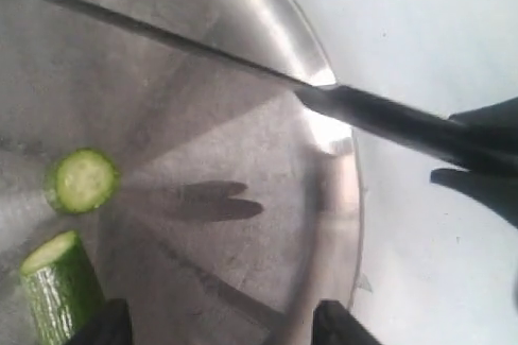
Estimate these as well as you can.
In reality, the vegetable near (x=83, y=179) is 1.1 inches wide.
